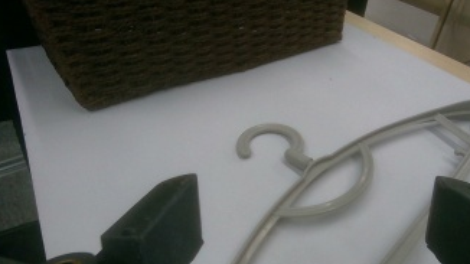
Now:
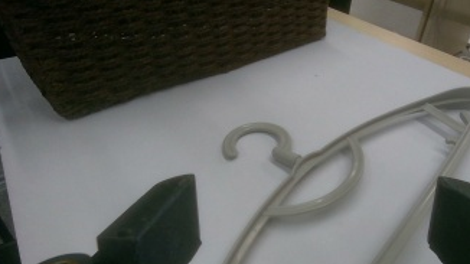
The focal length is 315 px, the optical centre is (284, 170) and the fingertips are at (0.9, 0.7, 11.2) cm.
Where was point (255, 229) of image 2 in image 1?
[265, 228]
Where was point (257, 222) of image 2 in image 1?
[268, 222]
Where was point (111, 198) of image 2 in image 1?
[127, 191]
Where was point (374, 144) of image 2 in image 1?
[384, 152]
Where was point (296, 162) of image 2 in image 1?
[308, 164]
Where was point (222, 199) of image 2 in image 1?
[234, 197]
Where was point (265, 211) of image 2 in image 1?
[276, 211]
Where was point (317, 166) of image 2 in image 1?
[328, 170]
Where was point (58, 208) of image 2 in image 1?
[77, 198]
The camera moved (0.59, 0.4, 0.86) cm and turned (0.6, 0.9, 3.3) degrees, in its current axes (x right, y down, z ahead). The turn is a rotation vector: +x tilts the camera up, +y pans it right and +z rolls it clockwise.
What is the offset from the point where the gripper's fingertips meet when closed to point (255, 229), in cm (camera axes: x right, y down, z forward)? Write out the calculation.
In image 1: (265, 228)
Lens distortion: small
Without the rotation = (265, 228) rotated by (-0.6, -0.9, -3.3) degrees = (263, 233)
Disparity in x = 263 − 255 = 8 px, too small to triangulate
Estimated depth ≈ 22.4 cm
Right of the camera = (x − centre x) × depth / focal length = (255 − 284) × 22.4 / 315 = -2.1 cm
Down from the camera = (y − centre y) × depth / focal length = (229 − 170) × 22.4 / 315 = 4.2 cm
From the fingertips = (right, down, depth) − fingertips = (-2.1, 4.2, 22.4) − (0.9, 0.7, 11.2) = (-3.0, 3.5, 11.2) cm
Would the fingertips close on that exact spot? no
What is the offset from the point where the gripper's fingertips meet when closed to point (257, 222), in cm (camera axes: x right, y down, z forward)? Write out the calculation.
In image 1: (268, 222)
Lens distortion: small
Without the rotation = (268, 222) rotated by (-0.6, -0.9, -3.3) degrees = (266, 226)
Disparity in x = 266 − 257 = 9 px, too small to triangulate
Estimated depth ≈ 22.8 cm
Right of the camera = (x − centre x) × depth / focal length = (257 − 284) × 22.8 / 315 = -2.0 cm
Down from the camera = (y − centre y) × depth / focal length = (222 − 170) × 22.8 / 315 = 3.8 cm
From the fingertips = (right, down, depth) − fingertips = (-2.0, 3.8, 22.8) − (0.9, 0.7, 11.2) = (-2.9, 3.1, 11.6) cm
Would the fingertips close on that exact spot? no
